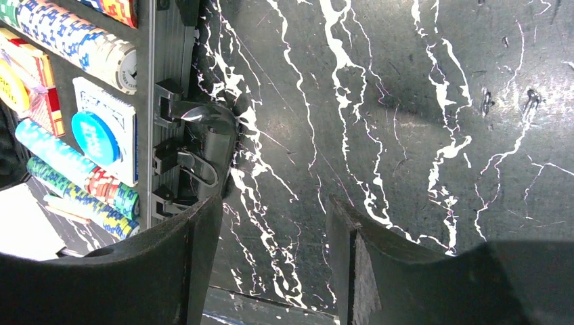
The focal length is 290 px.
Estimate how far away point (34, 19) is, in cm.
22.4
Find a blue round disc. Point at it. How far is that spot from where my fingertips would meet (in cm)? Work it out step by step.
Where the fingertips would meet: pixel (271, 200), depth: about 14.9 cm
Blue round disc: pixel (94, 137), depth: about 24.9 cm
Forward = object depth - fingertip depth = 24.9 - 14.9 = 10.0 cm
Right of the fingertips: about -15.8 cm
Down from the fingertips: about -4.2 cm
Total distance = sqrt(forward^2 + right^2 + down^2) = sqrt(10.0^2 + (-15.8)^2 + (-4.2)^2) = 19.2 cm
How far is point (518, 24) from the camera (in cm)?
15.3
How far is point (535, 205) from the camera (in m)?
0.189
